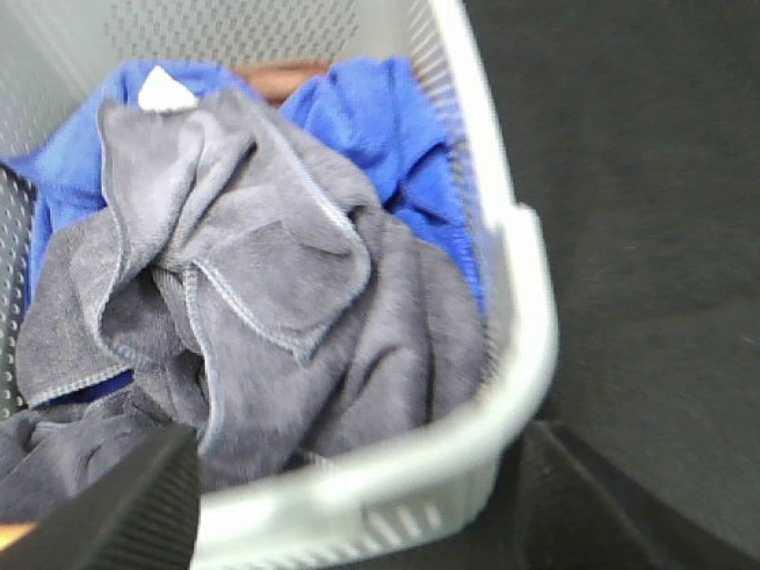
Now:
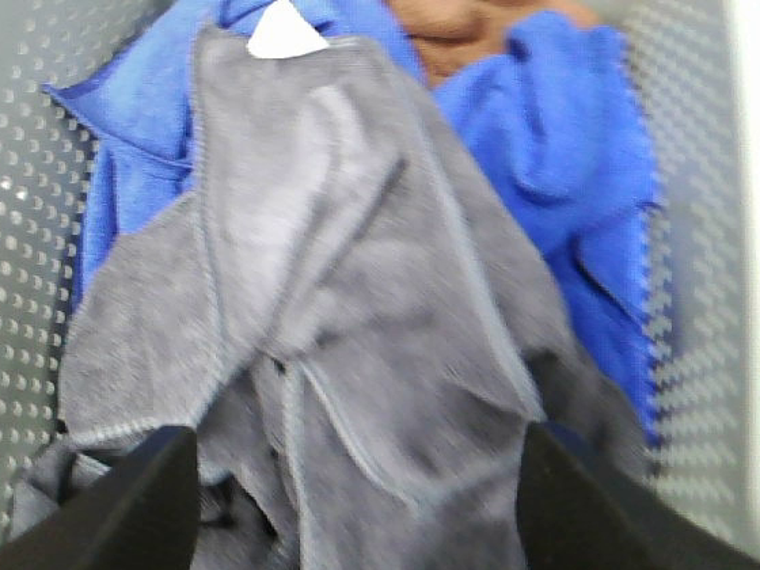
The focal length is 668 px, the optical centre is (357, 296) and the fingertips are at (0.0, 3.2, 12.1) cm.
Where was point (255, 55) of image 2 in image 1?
[144, 109]
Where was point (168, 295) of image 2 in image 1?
[90, 247]
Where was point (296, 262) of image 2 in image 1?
[182, 206]
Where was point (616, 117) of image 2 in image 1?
[410, 102]
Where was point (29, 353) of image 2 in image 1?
out of view
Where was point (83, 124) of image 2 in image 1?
[23, 179]
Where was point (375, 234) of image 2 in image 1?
[239, 185]
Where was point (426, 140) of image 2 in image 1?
[269, 124]
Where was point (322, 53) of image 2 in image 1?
[193, 101]
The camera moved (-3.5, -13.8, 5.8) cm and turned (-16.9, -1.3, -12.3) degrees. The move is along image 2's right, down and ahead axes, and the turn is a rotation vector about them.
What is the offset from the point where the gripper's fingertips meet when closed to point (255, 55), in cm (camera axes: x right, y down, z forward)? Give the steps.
In image 1: (144, 109)
Lens distortion: small
Corrected for the turn = (144, 109) rotated by (16.9, 1.3, 12.3) degrees = (204, -175)
Disparity in y = -175 - 55 = -230 px
Pixels from centre = -175 - 296 = -471 px
Depth = (focal length · move down - pixels from centre · move ahead) / disparity = (668 · (-13.8) - (-471) · 5.8) / (-230) = (-9218.4 - (-2731.8)) / (-230) = -6486.6 / (-230) = 28.2 cm
Right of the camera = (x - centre x) · depth / focal length = (255 - 357) · 28.2 / 668 = -4.3 cm
Down from the camera = (y - centre y) · depth / focal length = (55 - 296) · 28.2 / 668 = -10.2 cm
Offset = (right, down, depth) - fingertips = (-4.3, -10.2, 28.2) - (0.0, 3.2, 12.1) = (-4.3, -13.4, 16.1) cm
Would the fingertips close on that exact spot? no
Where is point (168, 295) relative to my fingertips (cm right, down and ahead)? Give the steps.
In image 1: (90, 247)
Lens distortion: small
Corrected for the turn = (90, 247) rotated by (16.9, 1.3, 12.3) degrees = (126, -19)
Disparity in y = -19 - 295 = -314 px
Pixels from centre = -19 - 296 = -315 px
Depth = (focal length · move down - pixels from centre · move ahead) / disparity = (668 · (-13.8) - (-315) · 5.8) / (-314) = (-9218.4 - (-1827)) / (-314) = -7391.4 / (-314) = 23.5 cm
Right of the camera = (x - centre x) · depth / focal length = (168 - 357) · 23.5 / 668 = -6.6 cm
Down from the camera = (y - centre y) · depth / focal length = (295 - 296) · 23.5 / 668 = 0.0 cm
Offset = (right, down, depth) - fingertips = (-6.6, 0.0, 23.5) - (0.0, 3.2, 12.1) = (-6.6, -3.2, 11.4) cm
Would the fingertips close on that exact spot? no
